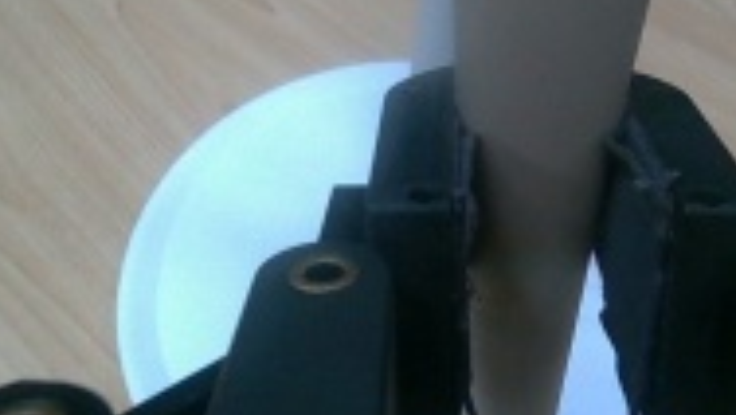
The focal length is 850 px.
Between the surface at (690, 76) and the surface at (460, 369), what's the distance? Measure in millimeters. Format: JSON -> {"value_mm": 342}
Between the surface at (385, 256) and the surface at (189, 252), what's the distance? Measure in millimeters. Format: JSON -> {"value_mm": 249}
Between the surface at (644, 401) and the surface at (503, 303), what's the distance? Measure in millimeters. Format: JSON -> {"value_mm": 23}
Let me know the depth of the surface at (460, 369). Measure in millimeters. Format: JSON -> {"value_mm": 82}
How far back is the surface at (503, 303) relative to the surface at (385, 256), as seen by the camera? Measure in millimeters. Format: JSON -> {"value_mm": 24}
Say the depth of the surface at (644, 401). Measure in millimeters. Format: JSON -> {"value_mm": 83}
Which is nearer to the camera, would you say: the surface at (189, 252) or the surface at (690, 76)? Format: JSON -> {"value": "surface at (189, 252)"}
